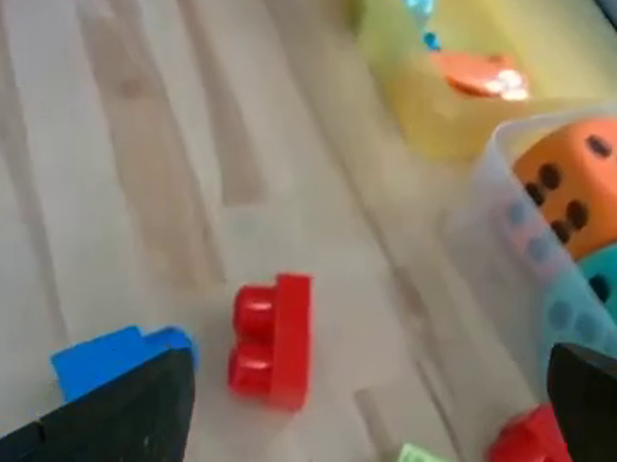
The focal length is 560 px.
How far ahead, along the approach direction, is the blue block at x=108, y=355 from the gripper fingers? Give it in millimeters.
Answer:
Roughly 119 millimeters ahead of the tips.
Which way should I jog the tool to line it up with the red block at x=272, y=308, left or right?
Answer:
Left, I think.
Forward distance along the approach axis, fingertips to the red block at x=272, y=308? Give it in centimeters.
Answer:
Still 16.2 centimeters.
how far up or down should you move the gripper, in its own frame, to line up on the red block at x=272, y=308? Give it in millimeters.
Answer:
In the gripper's frame, the vertical correction needed to align with the red block at x=272, y=308 is 56 millimeters down.
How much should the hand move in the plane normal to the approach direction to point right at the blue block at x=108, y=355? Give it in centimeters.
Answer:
It's 10.9 centimeters to the left and 5.9 centimeters down.
